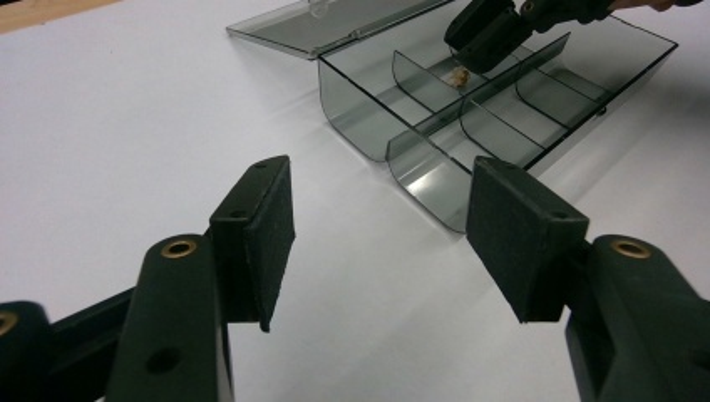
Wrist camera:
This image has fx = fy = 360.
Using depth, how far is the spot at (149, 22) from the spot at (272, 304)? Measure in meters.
I get 0.313 meters.
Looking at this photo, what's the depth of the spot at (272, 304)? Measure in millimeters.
I'd say 87 millimeters.
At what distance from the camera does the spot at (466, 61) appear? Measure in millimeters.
230 millimeters, roughly.
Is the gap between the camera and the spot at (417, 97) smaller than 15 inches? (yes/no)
Yes.
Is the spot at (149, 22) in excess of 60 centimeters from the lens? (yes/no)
No.
